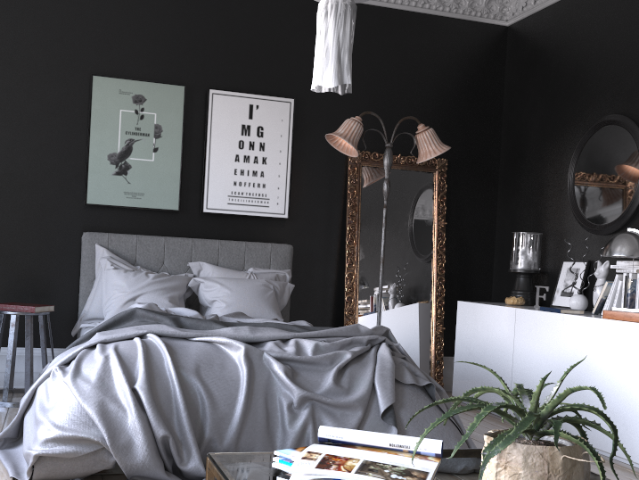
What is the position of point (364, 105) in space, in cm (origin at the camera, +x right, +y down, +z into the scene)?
(40, -122, 731)

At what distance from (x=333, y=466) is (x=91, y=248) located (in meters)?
4.94

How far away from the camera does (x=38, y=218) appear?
252 inches

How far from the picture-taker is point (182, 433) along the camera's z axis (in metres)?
3.80

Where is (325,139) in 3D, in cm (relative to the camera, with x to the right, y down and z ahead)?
(5, -90, 719)

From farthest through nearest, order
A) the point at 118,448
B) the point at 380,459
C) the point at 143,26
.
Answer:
the point at 143,26
the point at 118,448
the point at 380,459

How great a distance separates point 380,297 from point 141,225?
2104 millimetres

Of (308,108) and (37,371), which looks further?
(308,108)

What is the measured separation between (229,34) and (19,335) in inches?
122

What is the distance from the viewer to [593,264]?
19.3 feet

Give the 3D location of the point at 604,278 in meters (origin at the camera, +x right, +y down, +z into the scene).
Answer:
(2.04, 0.28, 5.72)

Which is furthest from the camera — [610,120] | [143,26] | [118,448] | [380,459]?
[143,26]

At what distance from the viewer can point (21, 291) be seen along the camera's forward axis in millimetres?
6337

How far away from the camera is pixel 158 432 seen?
3.72 meters

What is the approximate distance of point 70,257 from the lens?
21.2ft

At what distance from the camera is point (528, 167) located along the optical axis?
727 centimetres

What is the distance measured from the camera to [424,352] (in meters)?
7.27

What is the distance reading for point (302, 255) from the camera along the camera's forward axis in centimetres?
710

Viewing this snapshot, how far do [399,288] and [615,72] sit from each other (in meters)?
2.53

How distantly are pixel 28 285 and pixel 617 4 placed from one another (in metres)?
5.15

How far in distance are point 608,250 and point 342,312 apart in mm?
2735

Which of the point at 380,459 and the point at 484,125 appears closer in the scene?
the point at 380,459

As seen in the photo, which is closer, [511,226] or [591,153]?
[591,153]
